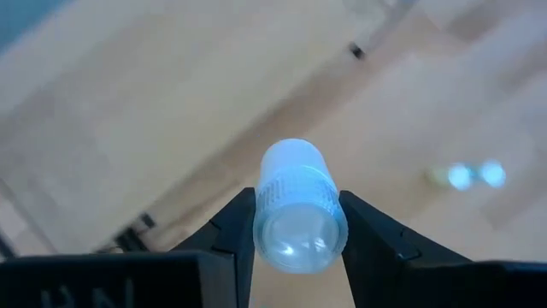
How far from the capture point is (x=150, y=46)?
25.1 centimetres

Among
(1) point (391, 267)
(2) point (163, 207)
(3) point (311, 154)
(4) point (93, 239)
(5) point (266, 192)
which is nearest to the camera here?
(1) point (391, 267)

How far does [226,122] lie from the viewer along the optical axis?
25.0 cm

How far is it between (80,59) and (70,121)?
5.7 cm

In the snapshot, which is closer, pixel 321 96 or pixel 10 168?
pixel 10 168

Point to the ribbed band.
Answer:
(294, 190)

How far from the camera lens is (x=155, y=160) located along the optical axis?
0.25 m

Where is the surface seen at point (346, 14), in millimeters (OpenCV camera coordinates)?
(65, -131, 253)

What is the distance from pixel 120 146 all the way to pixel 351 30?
23.6 centimetres

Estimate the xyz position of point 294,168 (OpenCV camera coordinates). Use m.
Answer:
(0.007, 0.004, 0.100)

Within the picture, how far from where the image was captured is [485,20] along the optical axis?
403mm

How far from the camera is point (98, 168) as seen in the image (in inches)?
9.76

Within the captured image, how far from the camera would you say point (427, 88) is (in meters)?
0.40

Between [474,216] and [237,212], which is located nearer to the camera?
[237,212]

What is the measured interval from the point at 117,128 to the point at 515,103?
52.0 cm

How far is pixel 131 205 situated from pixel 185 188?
0.484 ft

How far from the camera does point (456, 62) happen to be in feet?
1.32

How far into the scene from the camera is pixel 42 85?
24.9cm

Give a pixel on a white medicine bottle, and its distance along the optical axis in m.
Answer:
(298, 210), 0.084 m
